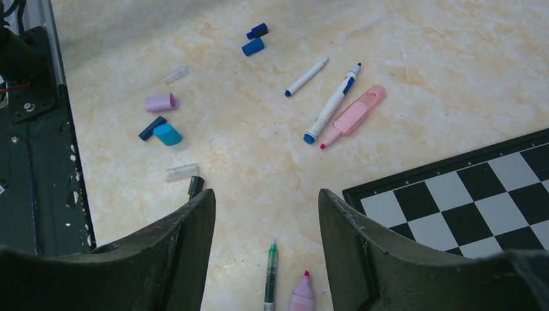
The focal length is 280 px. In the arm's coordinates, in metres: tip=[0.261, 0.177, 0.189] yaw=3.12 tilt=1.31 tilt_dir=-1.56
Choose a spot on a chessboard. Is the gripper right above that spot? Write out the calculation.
Chessboard: at (463, 204)
Going straight down, the gripper lands at: (285, 244)
Gap right in the image ≈ 0.184 m
Gap up in the image ≈ 0.033 m
Image right, in the arm's axes = (cos(yaw), sin(yaw)) = (cos(3.12), sin(3.12)) = (-1.000, 0.022)
Image up, in the arm's axes = (-sin(yaw), cos(yaw)) = (-0.022, -1.000)
Move = gap right × image right + gap up × image up = 0.184 × (-1.000, 0.022) + 0.033 × (-0.022, -1.000) = (-0.185, -0.029) m
Target = tip + move = (0.261, 0.177) + (-0.185, -0.029) = (0.076, 0.148) m
Length of the move = √((-0.185)² + (-0.029)²) = 0.187 m
Lined up (within 0.02 m)? 0.187 ≥ 0.02, so no
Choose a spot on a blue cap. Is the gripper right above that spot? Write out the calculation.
Blue cap: at (254, 46)
Going straight down, the gripper lands at: (285, 244)
Gap right in the image ≈ -0.041 m
Gap up in the image ≈ 0.280 m
Image right, in the arm's axes = (cos(yaw), sin(yaw)) = (cos(3.12), sin(3.12)) = (-1.000, 0.022)
Image up, in the arm's axes = (-sin(yaw), cos(yaw)) = (-0.022, -1.000)
Move = gap right × image right + gap up × image up = -0.041 × (-1.000, 0.022) + 0.280 × (-0.022, -1.000) = (0.035, -0.281) m
Target = tip + move = (0.261, 0.177) + (0.035, -0.281) = (0.296, -0.104) m
Length of the move = √(0.035² + (-0.281)²) = 0.283 m
Lined up (within 0.02 m)? 0.283 ≥ 0.02, so no
